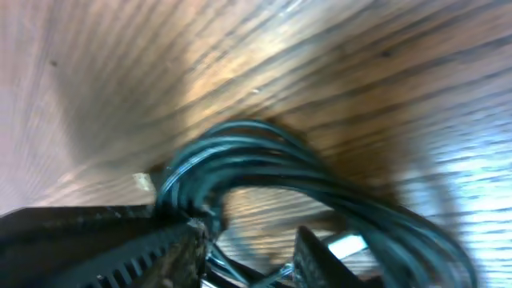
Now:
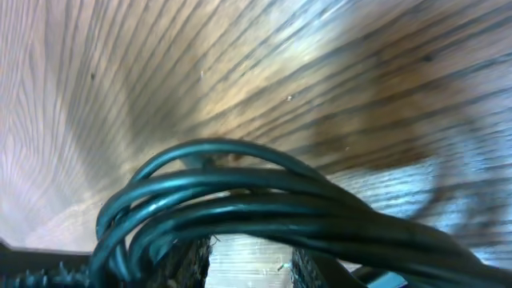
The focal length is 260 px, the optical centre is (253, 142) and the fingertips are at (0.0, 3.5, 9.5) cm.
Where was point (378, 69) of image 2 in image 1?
[341, 62]
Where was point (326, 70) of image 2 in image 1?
[290, 63]
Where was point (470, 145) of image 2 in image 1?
[426, 139]
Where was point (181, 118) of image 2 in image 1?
[147, 110]
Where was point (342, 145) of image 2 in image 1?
[306, 139]
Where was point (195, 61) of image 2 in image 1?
[161, 50]
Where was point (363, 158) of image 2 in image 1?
[326, 152]
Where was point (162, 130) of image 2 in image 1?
[129, 122]
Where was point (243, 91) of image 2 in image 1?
[209, 83]
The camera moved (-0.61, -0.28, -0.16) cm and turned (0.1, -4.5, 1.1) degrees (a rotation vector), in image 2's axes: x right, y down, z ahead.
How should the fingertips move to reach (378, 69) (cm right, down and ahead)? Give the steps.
Match in image 1: (341, 62)
Lens distortion: small
With the camera's turn undone = (341, 62) rotated by (-0.1, 4.5, -1.1) degrees = (363, 58)
Parallax in x = 363 - 378 = -15 px
Pixels from centre = 363 - 253 = 110 px
Depth = (focal length * move right - pixels from centre * move ahead) / parallax = (260 * (-0.61) - 110 * (-0.16)) / (-15) = (-158.6 - (-17.6)) / (-15) = -141 / (-15) = 9.4 cm
Right of the camera = (x - centre x) * depth / focal length = (378 - 253) * 9.4 / 260 = 4.5 cm
Down from the camera = (y - centre y) * depth / focal length = (69 - 142) * 9.4 / 260 = -2.6 cm
From the fingertips = (right, down, depth) - fingertips = (4.5, -2.6, 9.4) - (0.0, 3.5, 9.5) = (4.5, -6.1, -0.1) cm
If I closed now, would that point be between the fingertips? no
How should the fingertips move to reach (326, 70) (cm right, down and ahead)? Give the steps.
Match in image 1: (290, 63)
Lens distortion: small
With the camera's turn undone = (290, 63) rotated by (-0.1, 4.5, -1.1) degrees = (310, 61)
Parallax in x = 310 - 326 = -16 px
Pixels from centre = 310 - 253 = 57 px
Depth = (focal length * move right - pixels from centre * move ahead) / parallax = (260 * (-0.61) - 57 * (-0.16)) / (-16) = (-158.6 - (-9.12)) / (-16) = -149.48 / (-16) = 9.3 cm
Right of the camera = (x - centre x) * depth / focal length = (326 - 253) * 9.3 / 260 = 2.6 cm
Down from the camera = (y - centre y) * depth / focal length = (70 - 142) * 9.3 / 260 = -2.6 cm
From the fingertips = (right, down, depth) - fingertips = (2.6, -2.6, 9.3) - (0.0, 3.5, 9.5) = (2.6, -6.1, -0.2) cm
If I closed now, would that point be between the fingertips? no
